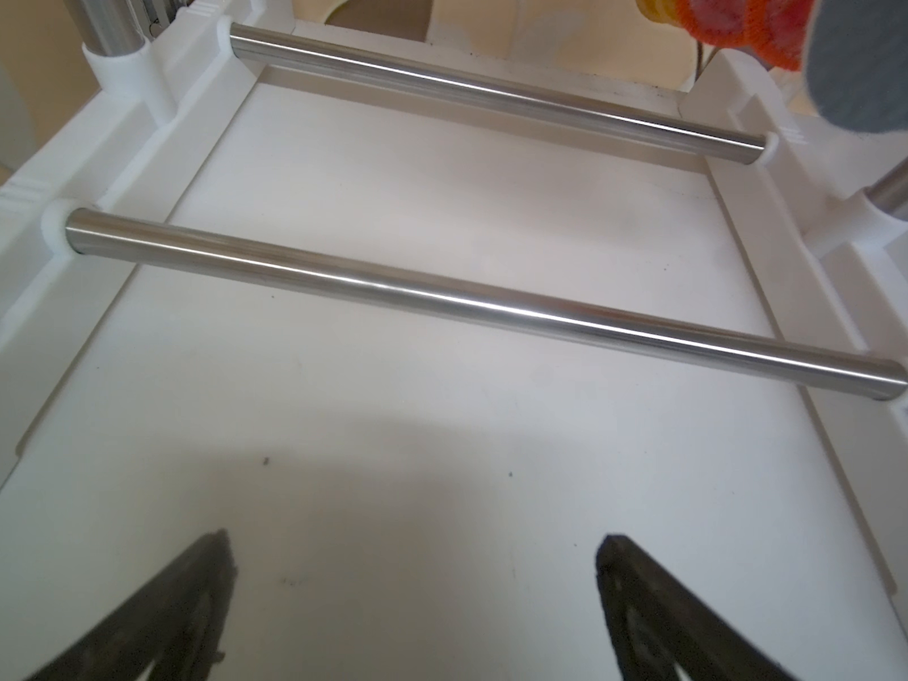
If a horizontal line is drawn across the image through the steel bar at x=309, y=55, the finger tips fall below it.
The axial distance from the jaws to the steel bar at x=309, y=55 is 20.5 centimeters.
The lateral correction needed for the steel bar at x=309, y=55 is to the left.
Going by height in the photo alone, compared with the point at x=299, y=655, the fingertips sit higher.
